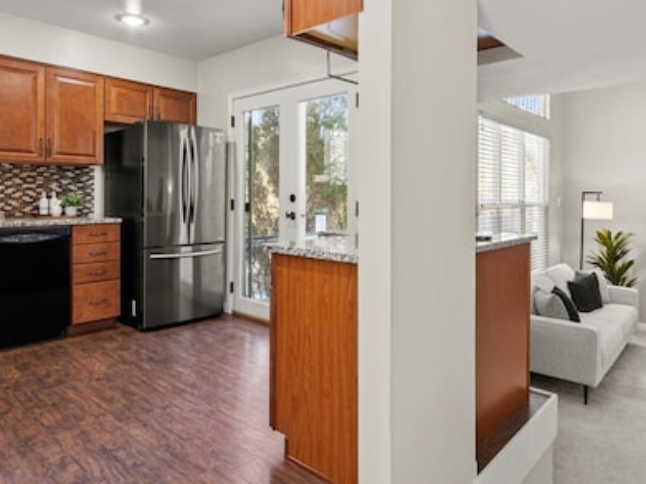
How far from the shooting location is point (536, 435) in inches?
91.4

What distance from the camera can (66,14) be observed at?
11.4 ft

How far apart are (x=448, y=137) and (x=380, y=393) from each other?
874 mm

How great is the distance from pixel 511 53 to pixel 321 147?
1.80 m

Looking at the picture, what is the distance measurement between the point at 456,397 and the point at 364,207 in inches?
32.4

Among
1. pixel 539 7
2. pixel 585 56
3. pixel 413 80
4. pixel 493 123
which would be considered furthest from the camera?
pixel 493 123

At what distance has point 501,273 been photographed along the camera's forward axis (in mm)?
2190

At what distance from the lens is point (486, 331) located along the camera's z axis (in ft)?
6.86

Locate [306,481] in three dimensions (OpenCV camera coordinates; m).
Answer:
(-0.06, 0.92, 1.92)

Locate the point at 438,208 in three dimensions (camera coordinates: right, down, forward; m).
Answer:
(0.39, -0.11, 1.58)

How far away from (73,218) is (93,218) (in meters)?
0.15

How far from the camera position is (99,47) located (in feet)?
13.2

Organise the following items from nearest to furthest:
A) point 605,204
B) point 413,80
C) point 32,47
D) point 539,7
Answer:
point 413,80 → point 539,7 → point 32,47 → point 605,204

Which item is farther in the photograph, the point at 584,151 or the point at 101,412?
the point at 584,151

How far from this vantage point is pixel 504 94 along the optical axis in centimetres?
317

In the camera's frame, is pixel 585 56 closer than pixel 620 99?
Yes

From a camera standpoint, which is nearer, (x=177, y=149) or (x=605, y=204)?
(x=177, y=149)

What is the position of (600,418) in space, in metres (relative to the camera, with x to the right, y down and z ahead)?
(1.83, 1.15, 3.23)

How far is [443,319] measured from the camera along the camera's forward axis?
5.37 feet

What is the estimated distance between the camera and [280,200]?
4.19m

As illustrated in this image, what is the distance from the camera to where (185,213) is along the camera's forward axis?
13.6 ft

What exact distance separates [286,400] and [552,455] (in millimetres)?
1577

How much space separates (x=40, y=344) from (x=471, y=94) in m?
3.54
